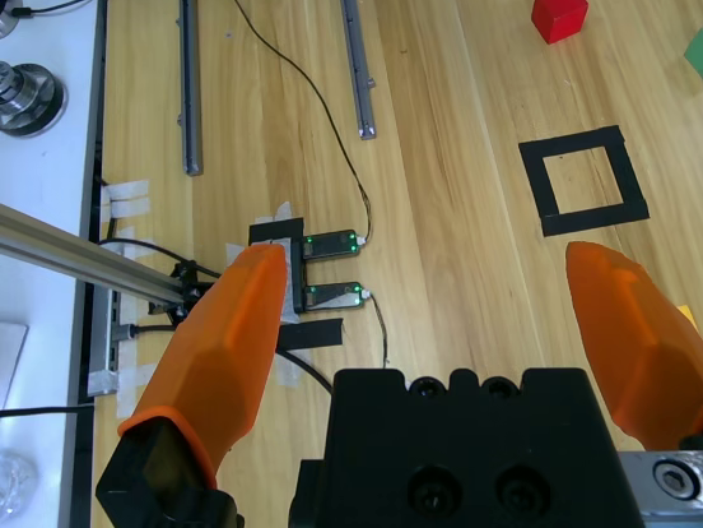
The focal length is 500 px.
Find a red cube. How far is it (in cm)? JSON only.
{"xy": [558, 12], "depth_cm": 50.3}
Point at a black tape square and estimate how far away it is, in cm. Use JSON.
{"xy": [606, 138], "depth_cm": 50.1}
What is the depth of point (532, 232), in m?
0.48
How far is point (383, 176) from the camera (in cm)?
50.9
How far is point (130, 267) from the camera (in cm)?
38.5
